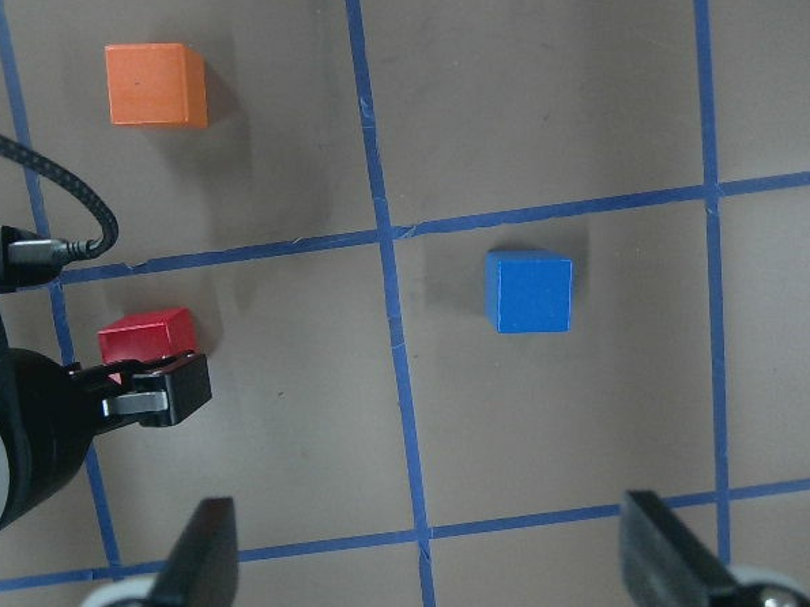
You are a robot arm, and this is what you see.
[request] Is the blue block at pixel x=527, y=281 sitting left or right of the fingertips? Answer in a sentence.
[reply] Measured against the claw, the blue block at pixel x=527, y=281 lies right.
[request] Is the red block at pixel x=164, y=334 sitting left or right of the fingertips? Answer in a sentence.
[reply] Measured against the claw, the red block at pixel x=164, y=334 lies left.
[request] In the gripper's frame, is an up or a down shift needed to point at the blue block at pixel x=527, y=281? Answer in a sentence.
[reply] To aim directly at the blue block at pixel x=527, y=281, the end effector must shift, in its own frame, up.
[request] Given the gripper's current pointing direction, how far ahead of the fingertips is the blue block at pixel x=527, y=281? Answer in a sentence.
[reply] Along the gripper's pointing direction, the blue block at pixel x=527, y=281 lies ahead of the fingertips by 10.3 in.
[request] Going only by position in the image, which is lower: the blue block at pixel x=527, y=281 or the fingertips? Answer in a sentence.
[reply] The fingertips are lower in the image.
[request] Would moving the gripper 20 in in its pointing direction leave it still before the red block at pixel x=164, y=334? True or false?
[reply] False
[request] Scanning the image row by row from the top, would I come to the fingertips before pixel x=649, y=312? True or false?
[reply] False.
